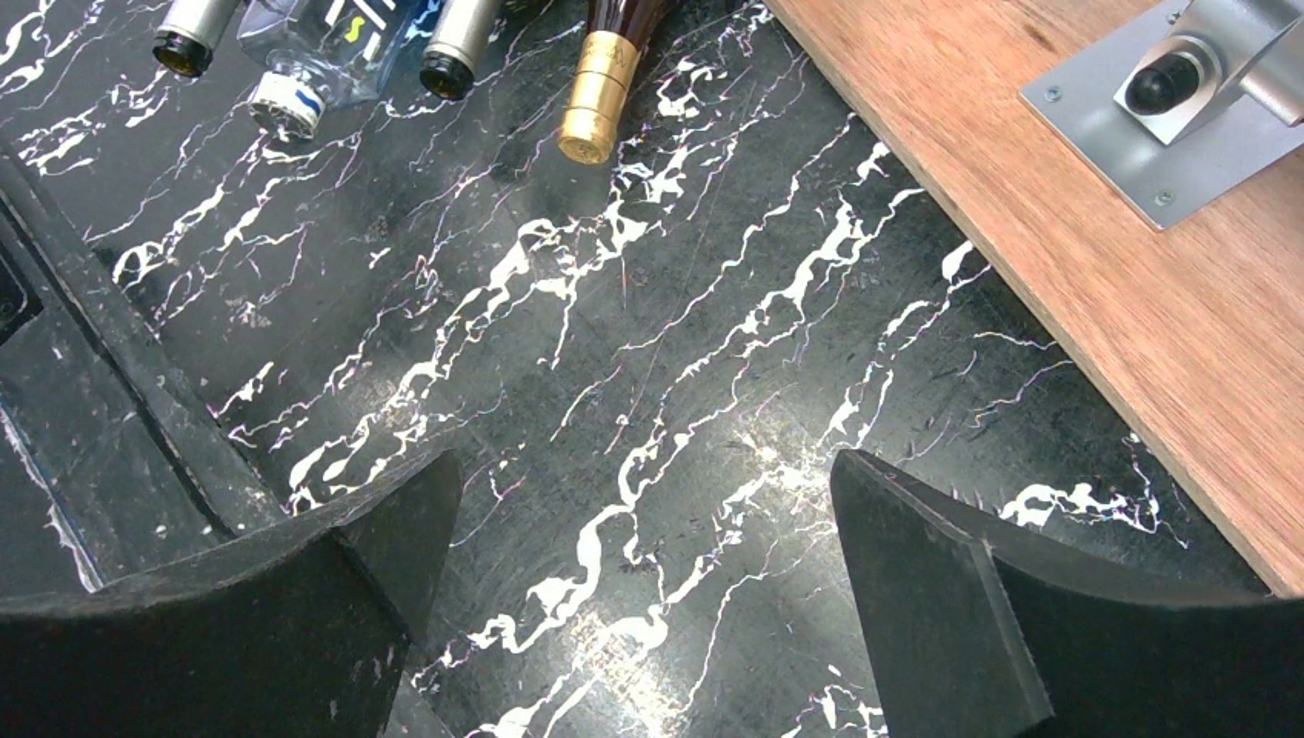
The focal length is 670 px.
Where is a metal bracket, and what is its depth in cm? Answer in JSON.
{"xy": [1170, 177], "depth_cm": 31.5}
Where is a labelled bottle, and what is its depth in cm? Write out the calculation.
Position in the image: (459, 39)
Endpoints: (432, 34), (481, 52)
Size in the image = √((481 - 432)² + (52 - 34)²) = 52 px
True size ≈ 2.7 cm
Distance = focal length · true size / size in the image = 670 · 2.7 / 52 = 34.8 cm
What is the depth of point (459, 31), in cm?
35.9
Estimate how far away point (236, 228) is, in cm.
42.1
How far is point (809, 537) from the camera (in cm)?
31.1
